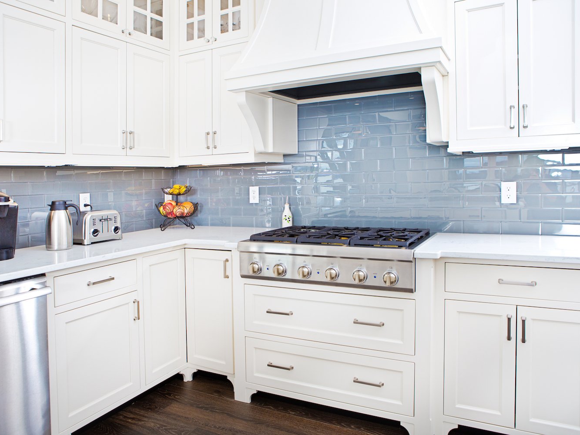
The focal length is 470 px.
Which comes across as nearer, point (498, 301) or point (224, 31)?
point (498, 301)

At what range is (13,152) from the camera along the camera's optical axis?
2.20 metres

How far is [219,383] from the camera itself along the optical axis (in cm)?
286

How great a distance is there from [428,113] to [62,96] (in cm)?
190

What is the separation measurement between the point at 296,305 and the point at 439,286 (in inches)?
28.2

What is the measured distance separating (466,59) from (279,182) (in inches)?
54.4

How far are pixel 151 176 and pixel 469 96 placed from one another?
2.19 m

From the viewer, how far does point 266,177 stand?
325 centimetres

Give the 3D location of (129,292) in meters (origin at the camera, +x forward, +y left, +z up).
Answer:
(2.45, 0.84, -0.39)

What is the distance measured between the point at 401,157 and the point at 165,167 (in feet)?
5.49

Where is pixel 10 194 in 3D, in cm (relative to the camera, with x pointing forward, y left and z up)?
(245, 148, 12)

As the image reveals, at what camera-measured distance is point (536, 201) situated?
99.1 inches

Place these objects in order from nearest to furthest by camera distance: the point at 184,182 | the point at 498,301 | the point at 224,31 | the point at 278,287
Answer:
the point at 498,301 < the point at 278,287 < the point at 224,31 < the point at 184,182

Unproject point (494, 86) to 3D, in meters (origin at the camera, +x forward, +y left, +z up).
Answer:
(2.33, -1.01, 0.64)

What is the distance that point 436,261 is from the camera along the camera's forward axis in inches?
85.6

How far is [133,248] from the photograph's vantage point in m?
2.46

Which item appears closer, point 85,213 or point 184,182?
point 85,213

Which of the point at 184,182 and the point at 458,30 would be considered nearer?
the point at 458,30

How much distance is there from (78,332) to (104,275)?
292 millimetres

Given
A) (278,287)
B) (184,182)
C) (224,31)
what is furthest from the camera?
(184,182)

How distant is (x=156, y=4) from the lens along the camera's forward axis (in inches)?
120

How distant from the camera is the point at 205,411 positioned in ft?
8.23

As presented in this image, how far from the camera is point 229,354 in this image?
8.89ft
